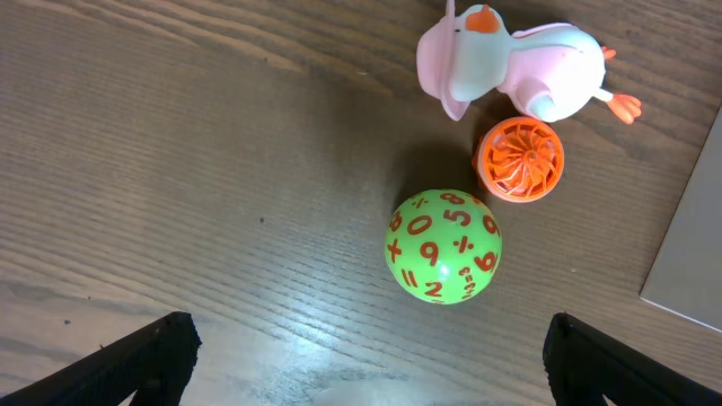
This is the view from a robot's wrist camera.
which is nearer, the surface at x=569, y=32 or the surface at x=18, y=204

The surface at x=569, y=32

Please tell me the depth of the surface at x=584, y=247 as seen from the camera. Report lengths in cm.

24.5 cm

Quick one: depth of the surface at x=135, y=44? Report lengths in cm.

24.7 cm

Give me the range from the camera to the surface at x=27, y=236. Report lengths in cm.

25.3 cm

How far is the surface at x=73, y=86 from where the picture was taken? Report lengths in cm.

24.9 cm

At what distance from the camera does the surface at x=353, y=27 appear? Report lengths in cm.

24.3 cm

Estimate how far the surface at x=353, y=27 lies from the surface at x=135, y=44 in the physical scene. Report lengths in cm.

14.9 cm

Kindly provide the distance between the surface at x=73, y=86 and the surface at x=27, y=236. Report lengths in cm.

10.9 cm

